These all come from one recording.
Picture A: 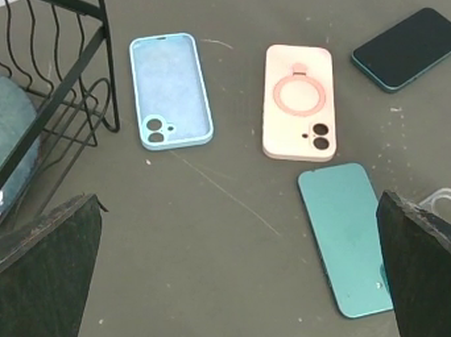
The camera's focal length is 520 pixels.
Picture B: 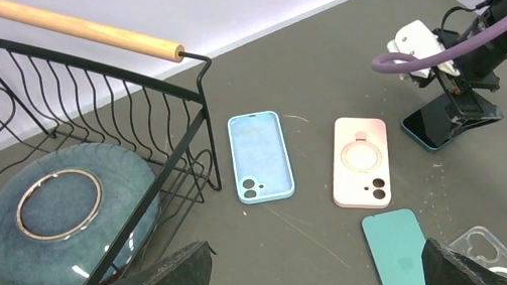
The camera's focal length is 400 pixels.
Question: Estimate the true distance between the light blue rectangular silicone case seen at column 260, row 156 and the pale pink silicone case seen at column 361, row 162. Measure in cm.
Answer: 14 cm

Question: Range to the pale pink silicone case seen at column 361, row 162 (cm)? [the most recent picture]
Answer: 54 cm

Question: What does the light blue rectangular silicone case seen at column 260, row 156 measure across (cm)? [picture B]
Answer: 8 cm

